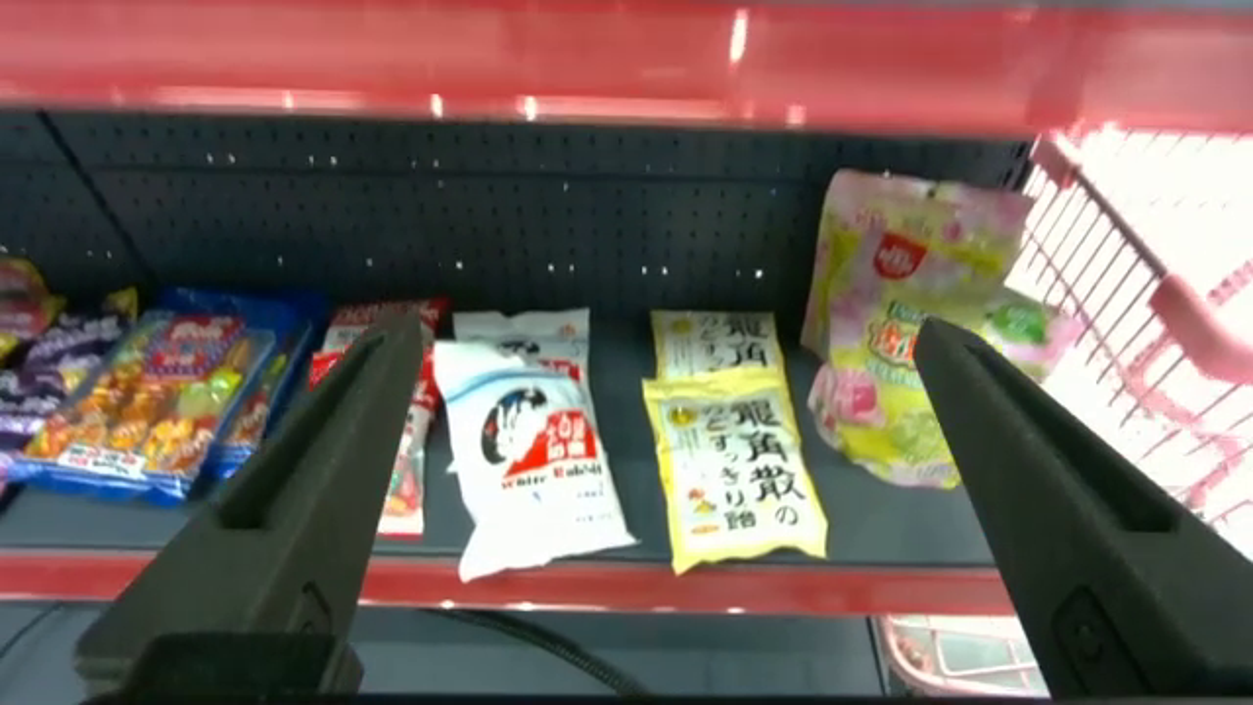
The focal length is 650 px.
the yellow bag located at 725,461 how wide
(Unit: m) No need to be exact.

0.11 meters.

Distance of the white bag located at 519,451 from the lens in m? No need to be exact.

0.50 meters.

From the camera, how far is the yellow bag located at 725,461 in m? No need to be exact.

0.52 meters.

